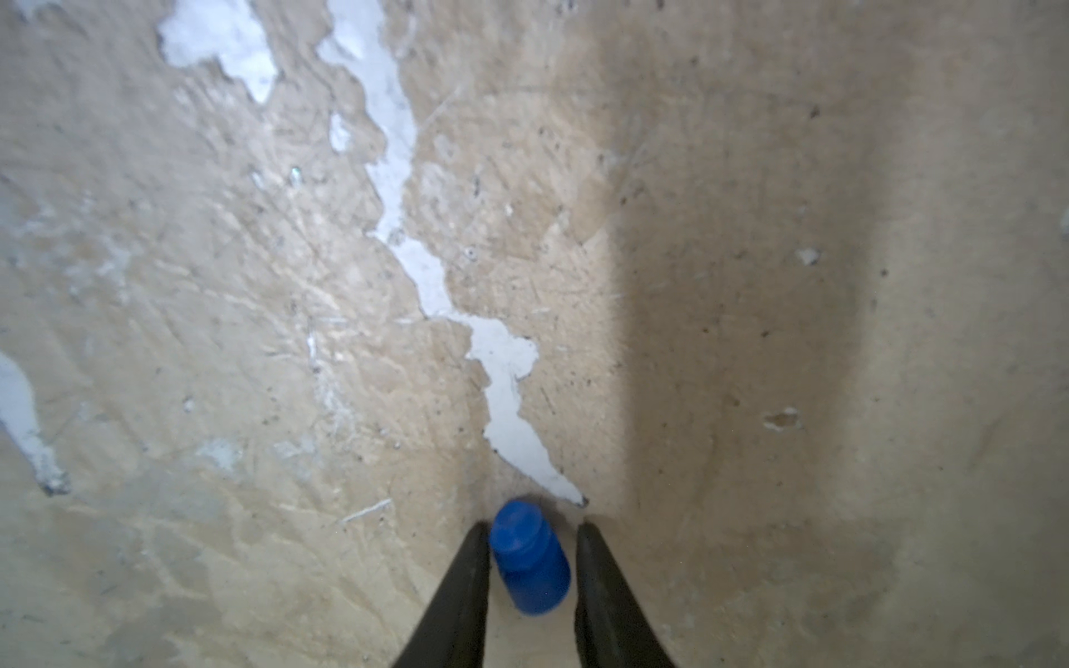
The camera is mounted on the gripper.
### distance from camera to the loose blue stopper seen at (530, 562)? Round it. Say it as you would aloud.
Eight centimetres.

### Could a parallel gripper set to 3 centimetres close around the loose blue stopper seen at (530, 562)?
Yes.

